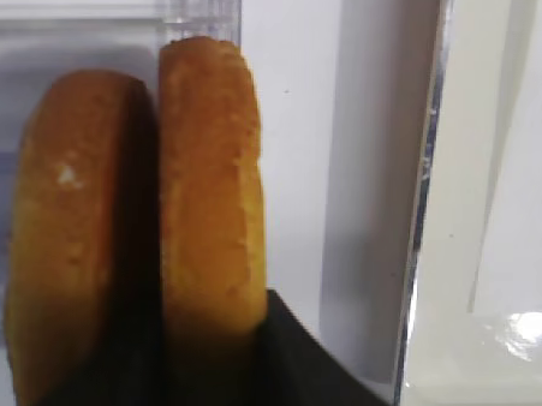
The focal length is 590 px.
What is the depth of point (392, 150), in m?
0.195
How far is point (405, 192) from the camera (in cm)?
19.9
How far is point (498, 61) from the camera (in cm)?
18.3
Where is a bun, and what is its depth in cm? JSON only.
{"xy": [212, 210], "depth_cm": 9.9}
